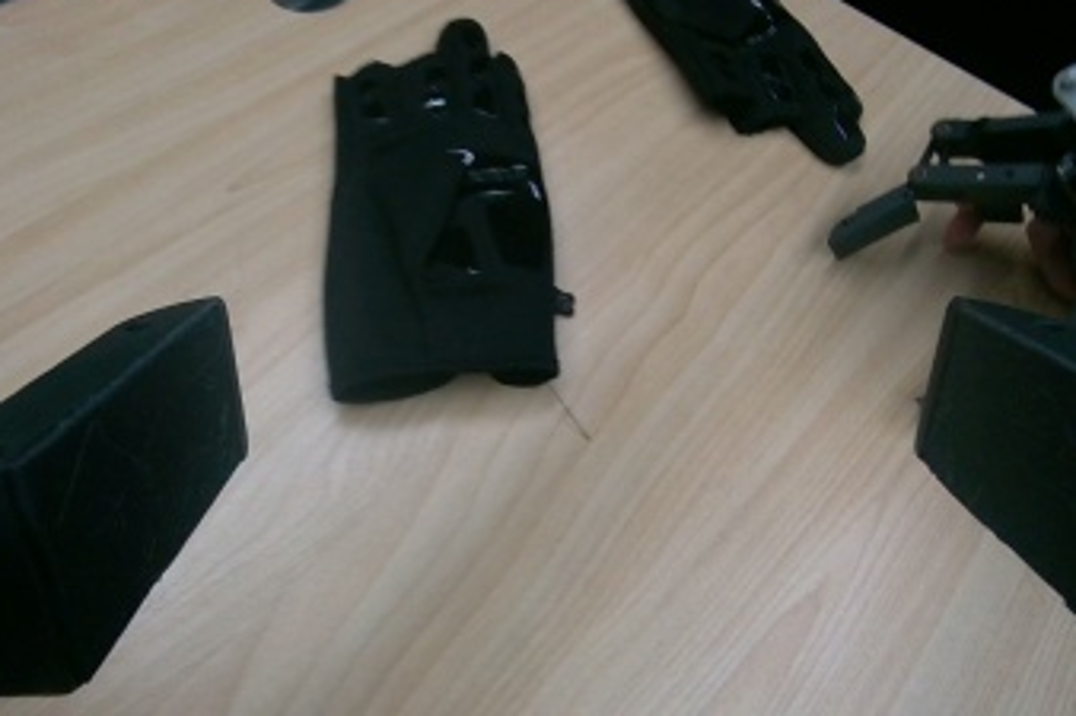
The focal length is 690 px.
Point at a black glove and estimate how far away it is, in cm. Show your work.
Pixel: (444, 297)
Edges: (333, 219), (546, 196)
Size in the image = sqrt((546 - 333)^2 + (219 - 196)^2) = 214 px
Actual size: about 9.5 cm
Depth = focal length * actual size / size in the image = 690 * 9.5 / 214 = 30.6 cm
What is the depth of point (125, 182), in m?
0.315
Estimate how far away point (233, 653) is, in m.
0.223
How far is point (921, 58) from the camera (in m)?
0.428
